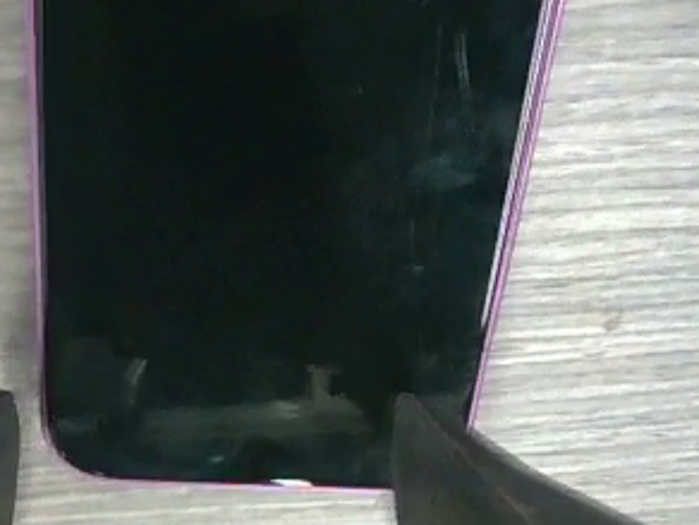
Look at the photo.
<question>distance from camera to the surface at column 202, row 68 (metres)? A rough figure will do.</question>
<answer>Around 0.13 m.</answer>
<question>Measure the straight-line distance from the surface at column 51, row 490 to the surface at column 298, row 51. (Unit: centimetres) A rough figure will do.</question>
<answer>Straight line: 9 cm.</answer>
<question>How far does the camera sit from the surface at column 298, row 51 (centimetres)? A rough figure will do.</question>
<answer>It's about 13 cm away.</answer>
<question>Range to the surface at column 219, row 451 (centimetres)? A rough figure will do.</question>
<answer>Its depth is about 15 cm.</answer>
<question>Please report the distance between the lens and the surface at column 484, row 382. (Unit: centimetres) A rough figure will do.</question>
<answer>Roughly 16 cm from the viewpoint.</answer>
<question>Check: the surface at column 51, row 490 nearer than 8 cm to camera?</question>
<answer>no</answer>
